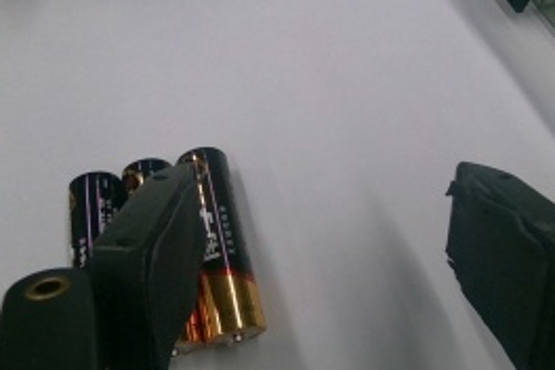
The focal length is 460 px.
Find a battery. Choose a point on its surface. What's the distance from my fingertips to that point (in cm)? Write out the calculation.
Where the fingertips would meet: at (321, 201), depth ~ 11.2 cm
Battery: at (232, 312), depth ~ 10.2 cm
Forward = object depth - fingertip depth = 10.2 - 11.2 = -1.0 cm
Right of the fingertips ~ -2.1 cm
Down from the fingertips ~ 2.4 cm
Straight-line distance = sqrt(forward**2 + right**2 + down**2) = sqrt((-1.0)**2 + (-2.1)**2 + 2.4**2) = 3.3 cm
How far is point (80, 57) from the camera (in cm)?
16.0
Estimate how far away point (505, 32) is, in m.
0.158
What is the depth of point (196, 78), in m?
0.153
